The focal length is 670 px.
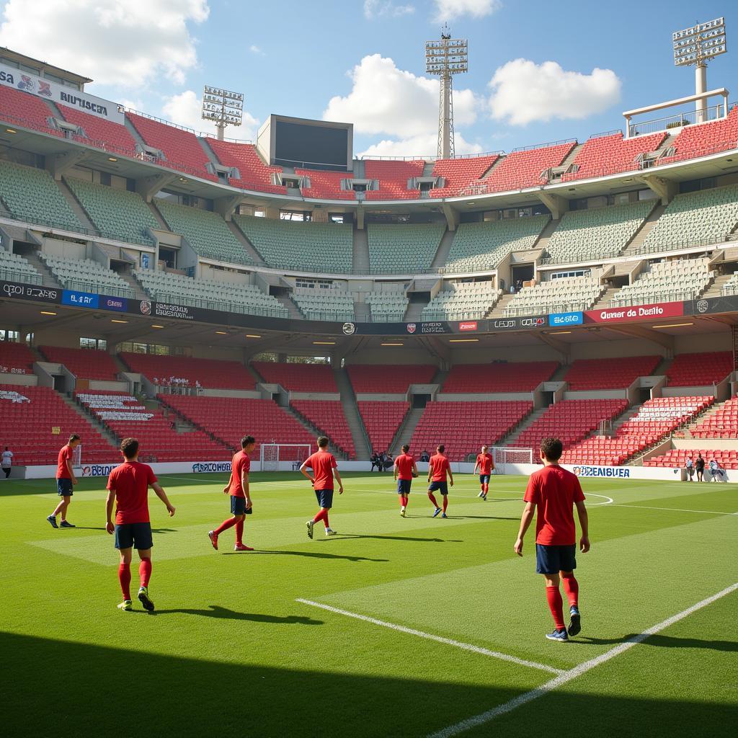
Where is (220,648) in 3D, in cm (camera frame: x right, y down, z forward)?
(-153, 286, 687)

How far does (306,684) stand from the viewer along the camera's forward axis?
19.5ft

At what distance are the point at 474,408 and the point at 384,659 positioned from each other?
41.9 m

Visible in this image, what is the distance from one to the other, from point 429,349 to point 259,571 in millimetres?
43021

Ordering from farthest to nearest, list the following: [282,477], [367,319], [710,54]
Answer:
[710,54]
[367,319]
[282,477]

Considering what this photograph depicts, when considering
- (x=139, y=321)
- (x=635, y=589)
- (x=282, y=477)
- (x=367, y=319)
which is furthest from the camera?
(x=367, y=319)

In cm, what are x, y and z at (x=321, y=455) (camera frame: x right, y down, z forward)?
(-97, 178, 1380)

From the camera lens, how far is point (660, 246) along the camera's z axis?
1857 inches

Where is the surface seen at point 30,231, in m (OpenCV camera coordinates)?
(-21.29, -8.64, 42.12)

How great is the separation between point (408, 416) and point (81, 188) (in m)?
29.3

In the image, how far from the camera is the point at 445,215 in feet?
191

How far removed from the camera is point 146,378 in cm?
4525

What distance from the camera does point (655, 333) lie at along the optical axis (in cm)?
4475

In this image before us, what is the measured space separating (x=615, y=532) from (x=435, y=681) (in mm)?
10571

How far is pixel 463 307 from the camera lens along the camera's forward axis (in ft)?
166

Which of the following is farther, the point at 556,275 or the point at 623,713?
the point at 556,275

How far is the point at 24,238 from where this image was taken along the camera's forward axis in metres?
42.0

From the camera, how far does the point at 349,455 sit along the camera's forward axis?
45.2 meters

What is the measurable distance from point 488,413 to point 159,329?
77.1 ft

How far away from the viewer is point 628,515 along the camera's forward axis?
61.6 ft

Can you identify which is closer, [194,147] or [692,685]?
[692,685]

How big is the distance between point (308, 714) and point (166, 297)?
4202 centimetres

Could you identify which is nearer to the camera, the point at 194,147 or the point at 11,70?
the point at 11,70
